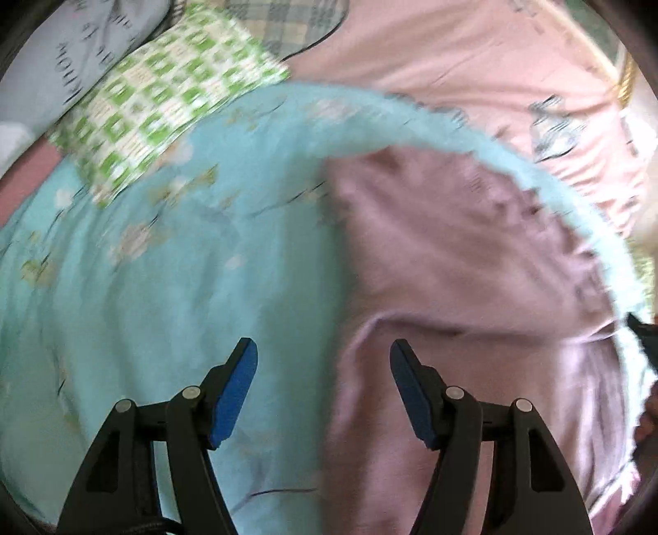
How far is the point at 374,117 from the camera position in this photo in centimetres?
31.0

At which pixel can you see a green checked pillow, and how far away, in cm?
(165, 107), 24.3 cm

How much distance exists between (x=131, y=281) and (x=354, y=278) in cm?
18.9

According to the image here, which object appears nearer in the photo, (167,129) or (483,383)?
(483,383)

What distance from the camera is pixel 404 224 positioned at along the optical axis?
228 millimetres

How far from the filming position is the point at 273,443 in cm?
13.0

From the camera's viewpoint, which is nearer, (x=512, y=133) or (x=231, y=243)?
(x=231, y=243)

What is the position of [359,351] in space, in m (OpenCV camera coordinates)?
(0.022, 0.050, 0.161)

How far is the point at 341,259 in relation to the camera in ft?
0.66

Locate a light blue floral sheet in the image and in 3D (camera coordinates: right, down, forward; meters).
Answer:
(165, 288), at (-0.128, 0.011, 0.174)

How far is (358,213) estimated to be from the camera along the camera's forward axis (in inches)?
8.71

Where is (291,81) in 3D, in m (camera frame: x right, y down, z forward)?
(-0.062, -0.353, 0.362)

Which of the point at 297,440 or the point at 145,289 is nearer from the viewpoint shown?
the point at 297,440

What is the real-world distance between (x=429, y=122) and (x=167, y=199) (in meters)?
0.39

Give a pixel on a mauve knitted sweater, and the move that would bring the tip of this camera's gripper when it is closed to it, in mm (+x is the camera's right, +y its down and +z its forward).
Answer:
(452, 255), offset (120, -53, 87)

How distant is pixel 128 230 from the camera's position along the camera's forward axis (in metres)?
0.20

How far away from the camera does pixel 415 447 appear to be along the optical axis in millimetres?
128

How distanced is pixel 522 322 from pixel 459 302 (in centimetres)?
8.5

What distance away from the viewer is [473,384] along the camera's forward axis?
0.16m

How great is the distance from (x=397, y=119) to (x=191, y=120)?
0.987ft

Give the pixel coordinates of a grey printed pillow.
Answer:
[62,54]
